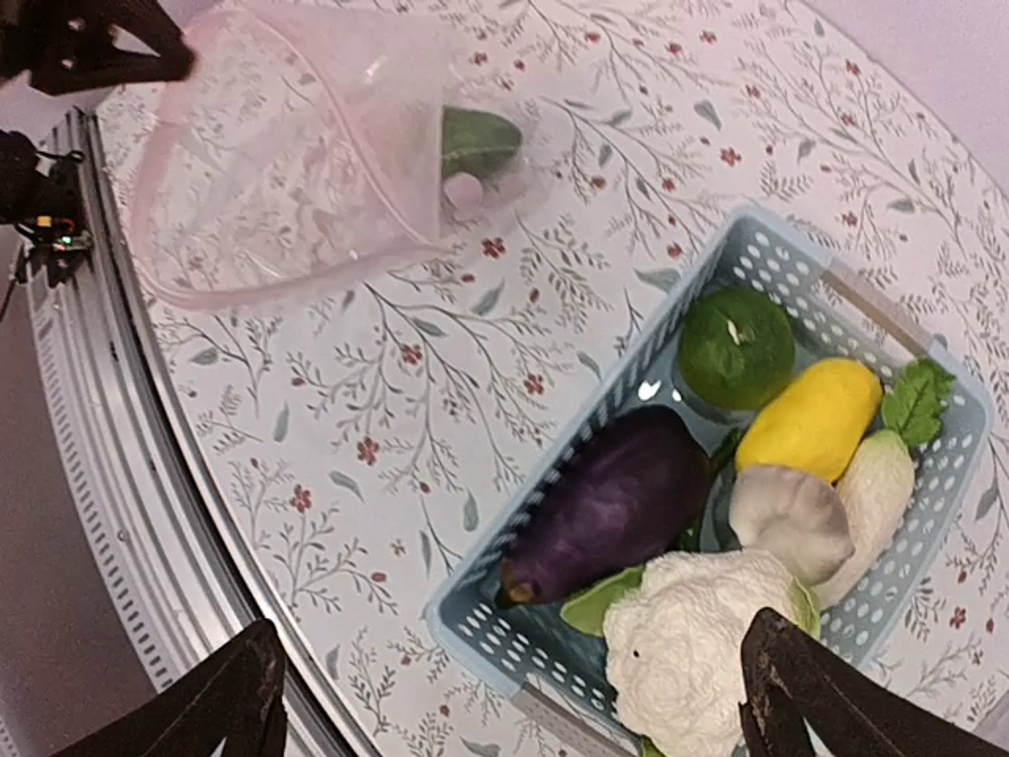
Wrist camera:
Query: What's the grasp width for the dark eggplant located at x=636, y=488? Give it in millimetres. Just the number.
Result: 62
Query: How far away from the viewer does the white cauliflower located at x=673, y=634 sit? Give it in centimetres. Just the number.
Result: 22.3
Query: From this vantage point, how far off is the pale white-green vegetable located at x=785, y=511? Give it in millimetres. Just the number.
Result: 256
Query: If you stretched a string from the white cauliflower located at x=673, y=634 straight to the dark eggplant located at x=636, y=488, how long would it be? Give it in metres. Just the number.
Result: 0.076
